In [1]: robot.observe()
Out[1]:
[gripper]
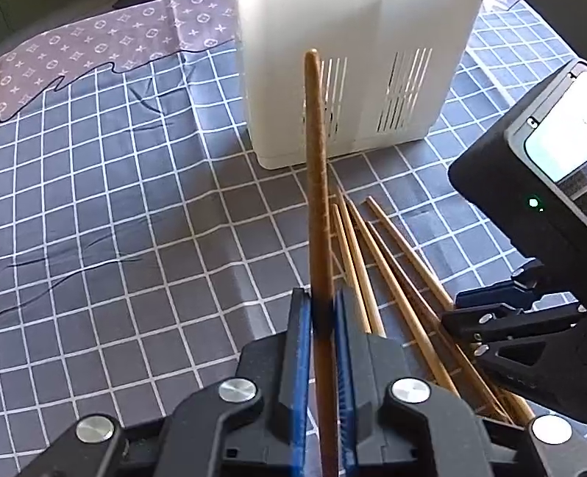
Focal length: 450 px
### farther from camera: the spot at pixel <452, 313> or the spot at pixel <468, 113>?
spot at pixel <468, 113>

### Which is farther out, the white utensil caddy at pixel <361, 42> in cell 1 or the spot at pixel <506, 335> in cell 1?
white utensil caddy at pixel <361, 42> in cell 1

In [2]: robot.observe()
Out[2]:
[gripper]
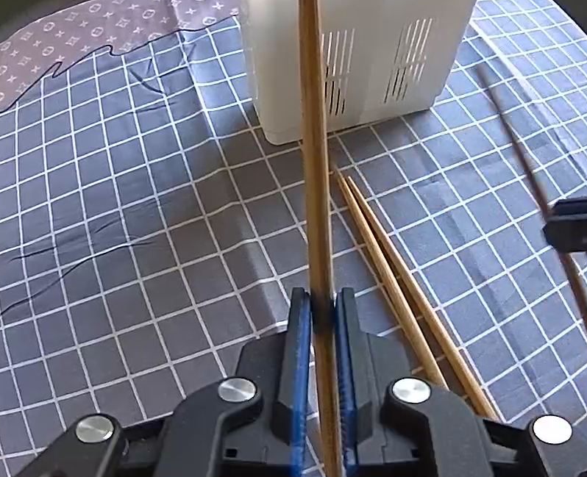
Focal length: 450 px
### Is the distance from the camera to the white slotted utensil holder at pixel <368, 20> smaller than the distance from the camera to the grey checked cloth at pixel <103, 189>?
yes

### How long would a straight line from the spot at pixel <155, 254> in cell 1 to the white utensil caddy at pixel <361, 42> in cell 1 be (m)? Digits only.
0.179

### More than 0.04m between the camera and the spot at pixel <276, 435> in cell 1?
yes

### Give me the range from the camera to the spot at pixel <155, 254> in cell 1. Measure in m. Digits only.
0.282

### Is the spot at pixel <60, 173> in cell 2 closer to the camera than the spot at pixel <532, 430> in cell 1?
no

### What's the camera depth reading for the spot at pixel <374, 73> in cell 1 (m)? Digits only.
0.247

